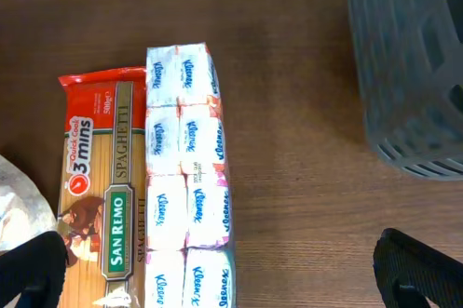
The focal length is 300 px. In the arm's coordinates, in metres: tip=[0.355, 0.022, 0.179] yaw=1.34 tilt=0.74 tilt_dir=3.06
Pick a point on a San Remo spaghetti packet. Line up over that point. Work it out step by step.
San Remo spaghetti packet: at (102, 178)
Where the gripper would land: (255, 234)
Error right in the picture ≈ -0.132 m
Error up in the picture ≈ 0.047 m
Picture right, in the arm's axes = (cos(yaw), sin(yaw)) = (cos(1.34), sin(1.34)) = (0.229, 0.973)
Picture up, in the arm's axes = (-sin(yaw), cos(yaw)) = (-0.973, 0.229)
Move = error right × picture right + error up × picture up = -0.132 × (0.229, 0.973) + 0.047 × (-0.973, 0.229) = (-0.076, -0.118) m
Goal = tip + move = (0.355, 0.022) + (-0.076, -0.118) = (0.279, -0.096) m
Distance to move = √((-0.076)² + (-0.118)²) = 0.140 m
Lined up already (within 0.02 m)? 0.140 ≥ 0.02, so no
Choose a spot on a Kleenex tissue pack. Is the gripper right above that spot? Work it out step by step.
Kleenex tissue pack: at (189, 261)
Where the gripper would land: (255, 234)
Error right in the picture ≈ -0.042 m
Error up in the picture ≈ -0.017 m
Picture right, in the arm's axes = (cos(yaw), sin(yaw)) = (cos(1.34), sin(1.34)) = (0.229, 0.973)
Picture up, in the arm's axes = (-sin(yaw), cos(yaw)) = (-0.973, 0.229)
Move = error right × picture right + error up × picture up = -0.042 × (0.229, 0.973) + (-0.017) × (-0.973, 0.229) = (0.007, -0.045) m
Goal = tip + move = (0.355, 0.022) + (0.007, -0.045) = (0.362, -0.023) m
Distance to move = √(0.007² + (-0.045)²) = 0.046 m
Lined up (within 0.02 m)? 0.046 ≥ 0.02, so no
